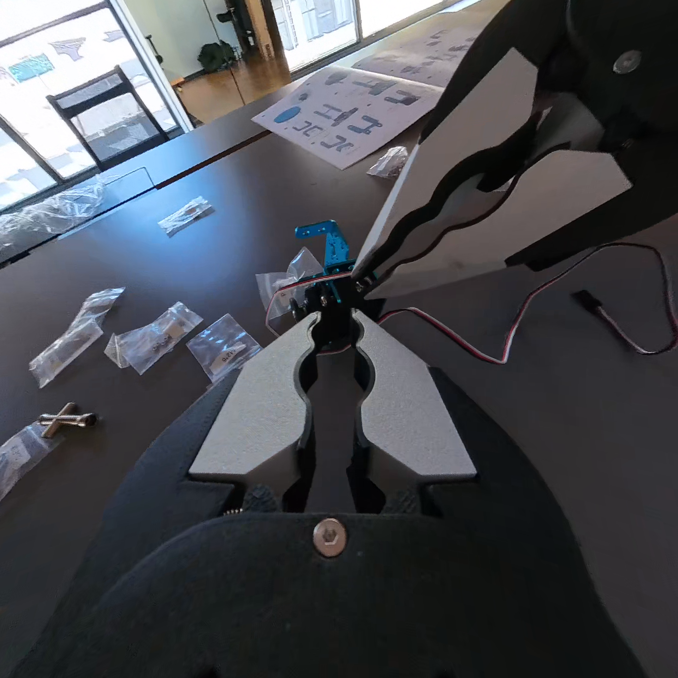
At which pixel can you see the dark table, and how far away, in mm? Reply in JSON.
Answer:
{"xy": [190, 279], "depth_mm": 275}

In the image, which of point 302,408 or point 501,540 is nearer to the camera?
point 501,540

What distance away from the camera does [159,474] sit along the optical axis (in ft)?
0.21

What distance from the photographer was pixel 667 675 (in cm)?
9.7

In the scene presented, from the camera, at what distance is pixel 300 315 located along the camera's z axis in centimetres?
16.2

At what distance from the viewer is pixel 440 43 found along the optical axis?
492 mm

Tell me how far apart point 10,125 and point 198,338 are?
3.57m

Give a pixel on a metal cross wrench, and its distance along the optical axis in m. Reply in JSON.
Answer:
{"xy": [66, 418], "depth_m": 0.204}

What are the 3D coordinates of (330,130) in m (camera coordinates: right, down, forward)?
(-0.011, -0.287, 0.391)

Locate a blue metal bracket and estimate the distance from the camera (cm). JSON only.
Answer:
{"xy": [330, 245], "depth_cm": 17.8}

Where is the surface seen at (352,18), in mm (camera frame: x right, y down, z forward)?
(140, -3388, 3004)

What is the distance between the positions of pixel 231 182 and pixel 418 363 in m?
0.39

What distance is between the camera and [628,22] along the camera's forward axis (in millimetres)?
85

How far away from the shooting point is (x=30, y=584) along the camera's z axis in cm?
15.5

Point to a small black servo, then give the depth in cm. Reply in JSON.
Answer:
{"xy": [332, 326], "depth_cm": 16.2}

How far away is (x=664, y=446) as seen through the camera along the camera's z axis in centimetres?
13.1

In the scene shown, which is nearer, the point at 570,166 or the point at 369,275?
the point at 570,166

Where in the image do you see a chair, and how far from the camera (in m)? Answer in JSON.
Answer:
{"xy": [106, 110], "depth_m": 1.695}

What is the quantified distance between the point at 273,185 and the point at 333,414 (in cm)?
29.9

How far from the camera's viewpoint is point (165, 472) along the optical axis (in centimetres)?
6.5

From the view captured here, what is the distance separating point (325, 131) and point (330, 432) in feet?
1.34

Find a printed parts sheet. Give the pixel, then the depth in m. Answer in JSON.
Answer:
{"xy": [348, 113], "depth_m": 0.397}

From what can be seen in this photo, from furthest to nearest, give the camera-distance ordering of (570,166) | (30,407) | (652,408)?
(30,407), (652,408), (570,166)
